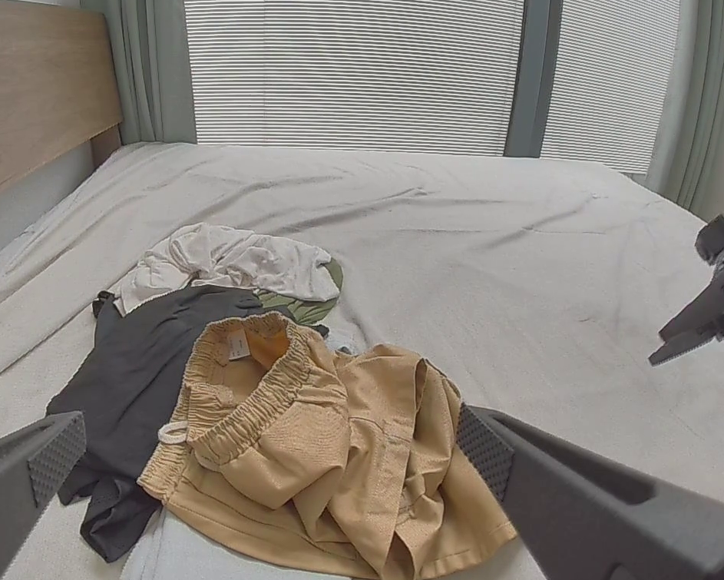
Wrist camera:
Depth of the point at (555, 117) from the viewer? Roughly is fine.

1.55 m

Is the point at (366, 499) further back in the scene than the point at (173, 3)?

No

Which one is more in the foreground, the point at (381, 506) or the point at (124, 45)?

The point at (381, 506)

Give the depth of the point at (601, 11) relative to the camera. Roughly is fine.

1.33 m

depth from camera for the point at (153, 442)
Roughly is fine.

0.32 m

